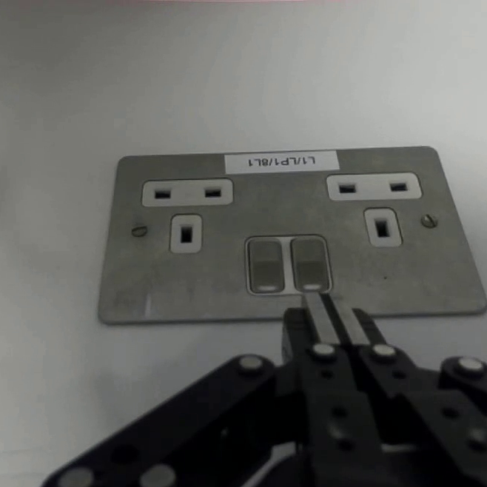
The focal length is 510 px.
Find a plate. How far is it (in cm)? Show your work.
Pixel: (291, 207)
Edges: (107, 240), (462, 230)
Size in pixels = √((462 - 107)² + (240 - 230)²) = 355 px
True size ≈ 14.7 cm
Distance = focal length · true size / size in pixels = 510 · 14.7 / 355 = 21.1 cm
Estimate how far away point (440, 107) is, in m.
0.25
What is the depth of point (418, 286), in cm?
19.5
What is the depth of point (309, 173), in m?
0.23
